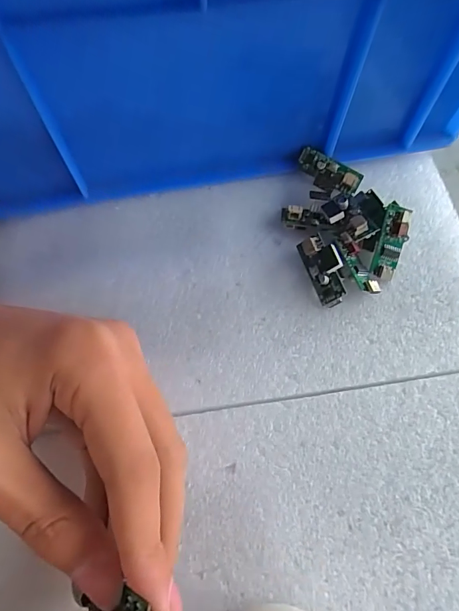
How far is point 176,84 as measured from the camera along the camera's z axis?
179 mm

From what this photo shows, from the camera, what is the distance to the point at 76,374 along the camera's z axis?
0.127 meters

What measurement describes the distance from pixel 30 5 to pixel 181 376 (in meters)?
0.154

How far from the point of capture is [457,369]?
0.194 metres

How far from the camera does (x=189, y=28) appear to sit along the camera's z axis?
0.489 feet

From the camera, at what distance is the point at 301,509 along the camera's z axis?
17.1 cm

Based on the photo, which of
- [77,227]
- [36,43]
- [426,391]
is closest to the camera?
[36,43]

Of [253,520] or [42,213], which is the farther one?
[42,213]

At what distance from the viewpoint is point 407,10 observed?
16.7 centimetres

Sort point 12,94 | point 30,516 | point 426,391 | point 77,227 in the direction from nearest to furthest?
1. point 30,516
2. point 12,94
3. point 426,391
4. point 77,227

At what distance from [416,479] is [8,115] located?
244 mm

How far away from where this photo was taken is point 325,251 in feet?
0.664

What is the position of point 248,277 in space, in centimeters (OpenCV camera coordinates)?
(1.0, -1.5, 21.3)

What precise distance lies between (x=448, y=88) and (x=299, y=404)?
7.45 inches

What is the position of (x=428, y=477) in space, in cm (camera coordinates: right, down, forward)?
(8.8, 7.7, 17.7)

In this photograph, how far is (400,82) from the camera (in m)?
0.213

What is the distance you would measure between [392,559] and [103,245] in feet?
0.675

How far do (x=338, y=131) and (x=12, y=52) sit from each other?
0.532 ft

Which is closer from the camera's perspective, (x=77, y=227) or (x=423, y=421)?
(x=423, y=421)

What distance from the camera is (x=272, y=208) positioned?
9.00 inches

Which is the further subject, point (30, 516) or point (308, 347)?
point (308, 347)

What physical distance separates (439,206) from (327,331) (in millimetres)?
108

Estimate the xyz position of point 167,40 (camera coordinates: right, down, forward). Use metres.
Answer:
(-0.024, -0.104, 0.155)
